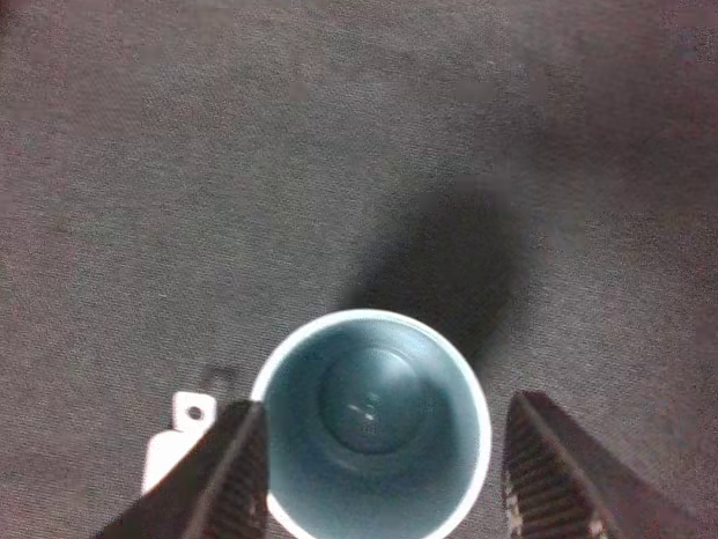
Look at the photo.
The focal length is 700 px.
what depth is the cup at [372, 423] at Approximately 29.6 cm.
How far into the scene is pixel [345, 132], counting from the camera? Approximately 30.5 cm.
How far is pixel [493, 148] from me, looking through this camera? Approximately 30.4 cm.
Are the camera and pixel [412, 182] more than 20 cm apart? Write 1 for yes and 0 for no. 1
Tell me the distance from the viewpoint to pixel [26, 104]. Approximately 30.8 cm.
Does pixel [304, 351] or pixel [162, 26] sit farther from the camera? Pixel [162, 26].
What's the distance from my viewpoint to pixel [386, 14]? Approximately 30.8 cm.
Pixel [493, 148] to the cup at [372, 423], how far? Approximately 12.9 cm.
